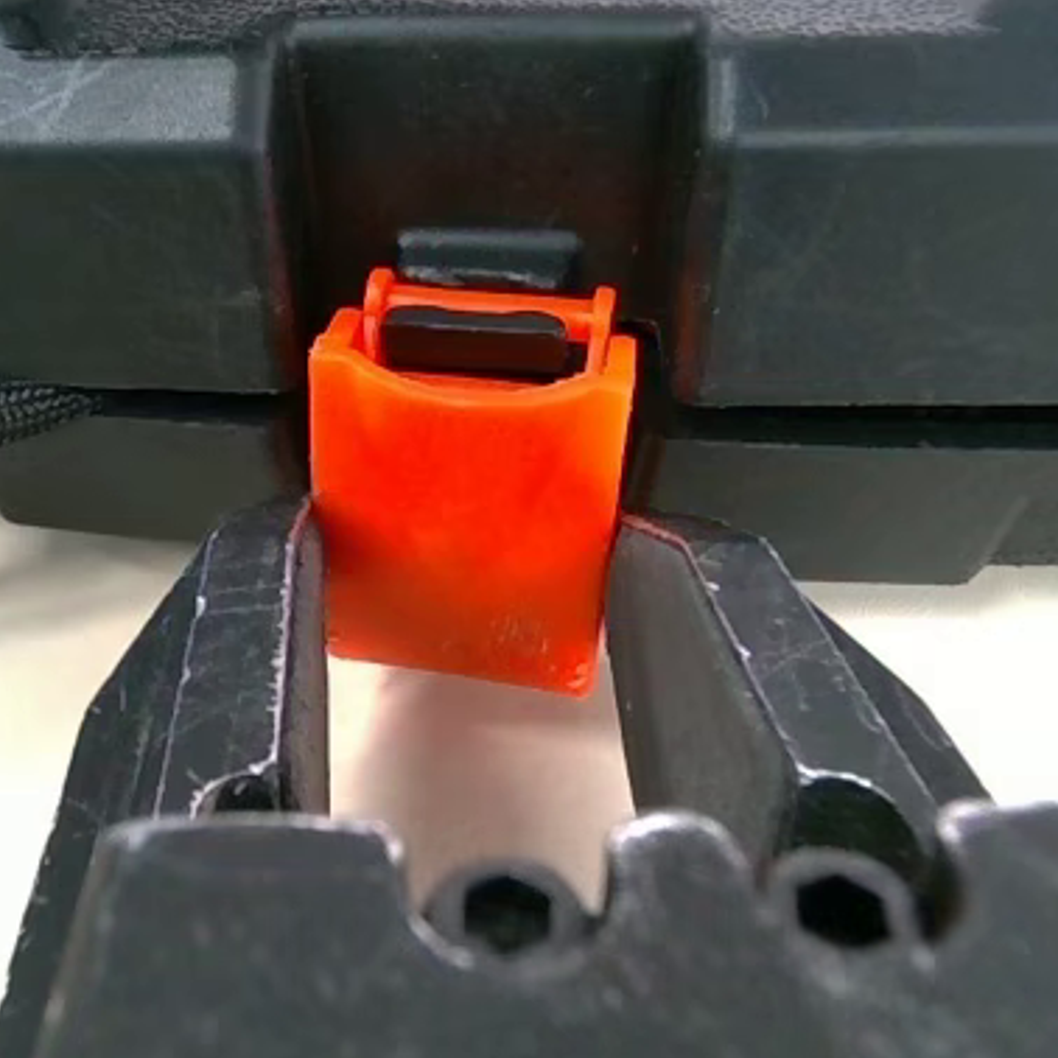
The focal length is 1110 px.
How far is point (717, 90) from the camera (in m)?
0.084
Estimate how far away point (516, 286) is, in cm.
9.8
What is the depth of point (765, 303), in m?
0.091
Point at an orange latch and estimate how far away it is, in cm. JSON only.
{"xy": [468, 410], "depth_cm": 9.0}
